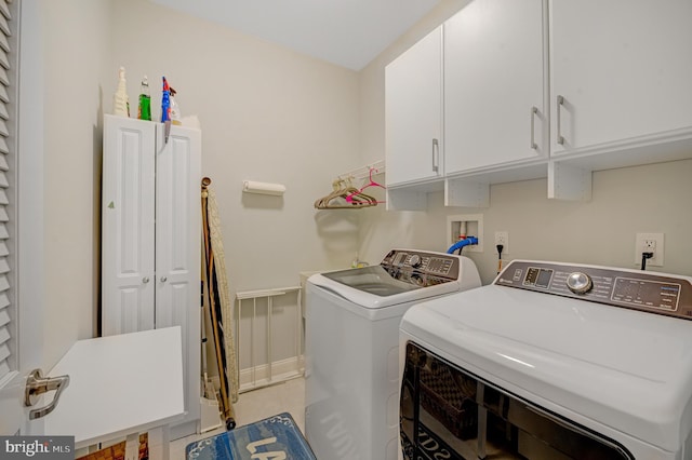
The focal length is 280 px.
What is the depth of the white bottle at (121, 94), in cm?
160.8
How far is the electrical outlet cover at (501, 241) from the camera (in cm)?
156.8
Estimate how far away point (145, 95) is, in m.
1.66
